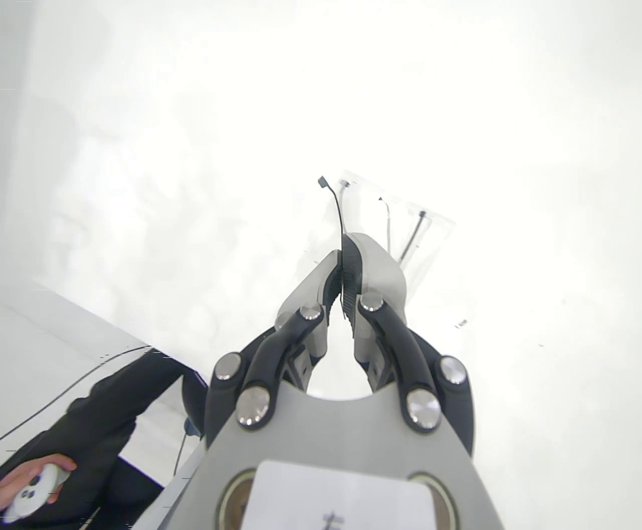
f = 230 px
How far away from the viewer does the point at 241,28 sit? Use a full sentence.
Answer: Seen from the camera, the point at 241,28 lies at a depth of 18.9 cm.
How far is the point at 293,490 to the point at 136,55? Use a full sentence.
Answer: The point at 293,490 and the point at 136,55 are 32.3 cm apart.
What depth would a depth sensor at the camera report for the point at 583,187? Use a full sentence.
Answer: As far as I can tell, the point at 583,187 is 18.7 cm from the camera.
What distance separates the point at 545,380 from the camera? Use a full sentence.
Answer: The point at 545,380 lies at roughly 22.4 cm from the camera.
Looking at this photo, what's the depth of the point at 360,221? Use a full sentence.
Answer: The point at 360,221 has a depth from the camera of 21.1 cm.
Range to the point at 293,490? Use a full sentence.
Answer: The camera depth at the point at 293,490 is 4.3 cm.
